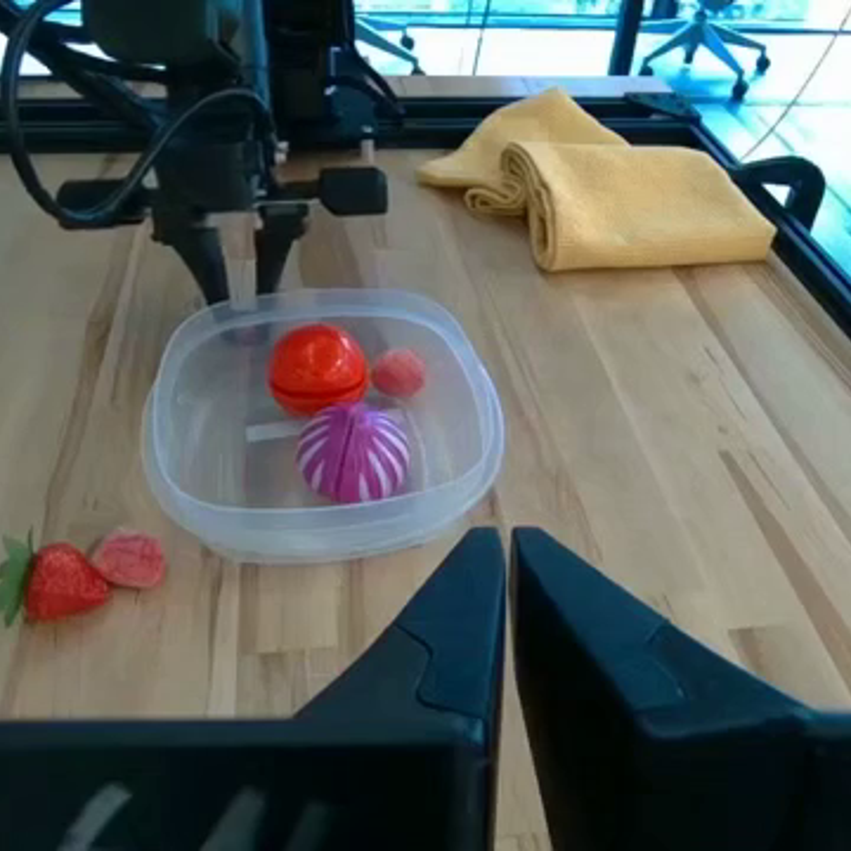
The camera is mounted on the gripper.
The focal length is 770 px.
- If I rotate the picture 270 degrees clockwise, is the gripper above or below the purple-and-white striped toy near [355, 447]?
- Above
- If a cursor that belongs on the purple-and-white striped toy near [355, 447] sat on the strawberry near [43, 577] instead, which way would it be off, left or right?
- Left
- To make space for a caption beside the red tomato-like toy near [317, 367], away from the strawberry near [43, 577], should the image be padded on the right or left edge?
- Right
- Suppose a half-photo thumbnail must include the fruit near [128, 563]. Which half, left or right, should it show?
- Left
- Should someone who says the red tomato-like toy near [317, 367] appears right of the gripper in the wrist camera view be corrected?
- Yes
